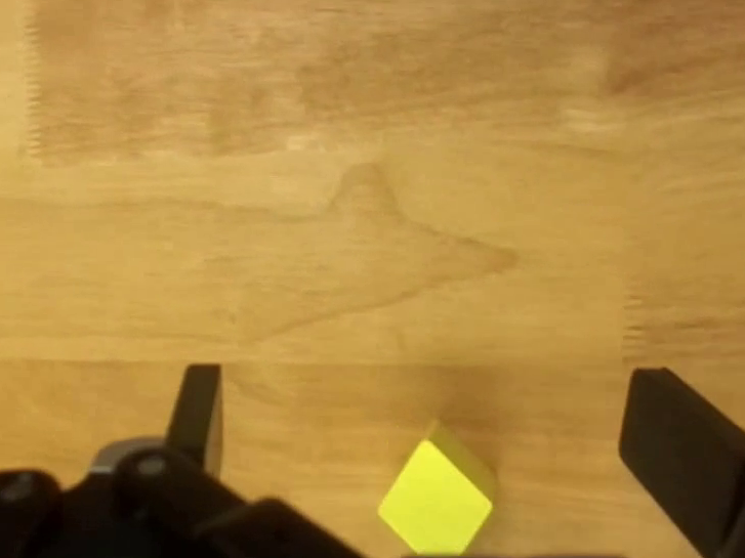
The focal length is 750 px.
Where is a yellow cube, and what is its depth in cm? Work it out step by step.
Position in the image: (435, 508)
Opposite edges: (403, 469), (479, 529)
Size in the image = √((479 − 403)² + (529 − 469)²) = 97 px
True size ≈ 2.8 cm
Distance from the camera = focal length × true size / size in the image = 750 × 2.8 / 97 = 21.6 cm
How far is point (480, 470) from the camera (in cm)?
24.5
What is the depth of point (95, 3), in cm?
29.2
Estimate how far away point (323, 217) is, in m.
0.269
